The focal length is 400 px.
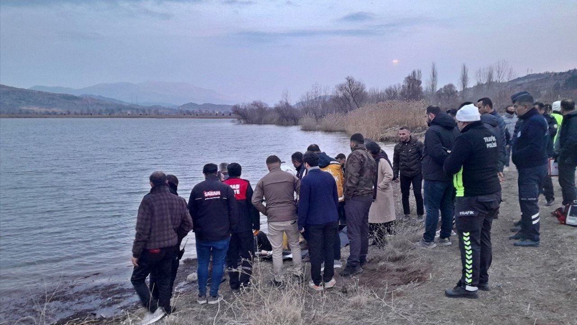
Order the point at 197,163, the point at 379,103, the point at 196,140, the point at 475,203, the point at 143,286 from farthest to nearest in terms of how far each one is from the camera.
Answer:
the point at 196,140 → the point at 379,103 → the point at 197,163 → the point at 143,286 → the point at 475,203

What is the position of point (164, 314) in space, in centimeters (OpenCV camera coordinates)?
(-168, 205, 545)

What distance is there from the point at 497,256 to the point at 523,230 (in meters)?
0.78

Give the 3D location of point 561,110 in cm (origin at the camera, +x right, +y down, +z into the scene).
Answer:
(465, -89, 688)

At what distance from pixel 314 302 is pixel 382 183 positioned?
254cm

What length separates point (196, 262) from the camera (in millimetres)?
9203

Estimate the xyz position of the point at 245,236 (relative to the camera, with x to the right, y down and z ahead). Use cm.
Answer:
(-65, 111, 605)

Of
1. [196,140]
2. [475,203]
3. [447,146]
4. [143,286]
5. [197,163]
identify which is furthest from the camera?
[196,140]

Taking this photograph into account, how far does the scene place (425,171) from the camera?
636cm

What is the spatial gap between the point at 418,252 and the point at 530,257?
1.53 metres

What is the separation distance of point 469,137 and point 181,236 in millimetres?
3804

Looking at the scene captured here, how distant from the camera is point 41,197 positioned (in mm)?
16781

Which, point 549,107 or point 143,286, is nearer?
point 143,286

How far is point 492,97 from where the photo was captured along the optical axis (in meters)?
49.1

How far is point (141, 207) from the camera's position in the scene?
4.93 meters

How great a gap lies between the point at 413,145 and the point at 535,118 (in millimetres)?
2655

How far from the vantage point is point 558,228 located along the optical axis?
648 centimetres

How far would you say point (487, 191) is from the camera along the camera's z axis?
4.38 m

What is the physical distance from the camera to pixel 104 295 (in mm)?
7617

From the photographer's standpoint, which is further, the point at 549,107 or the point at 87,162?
the point at 87,162

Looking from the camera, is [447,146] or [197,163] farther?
[197,163]

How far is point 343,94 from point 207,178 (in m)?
54.7

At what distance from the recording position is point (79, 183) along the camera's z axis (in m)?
20.0
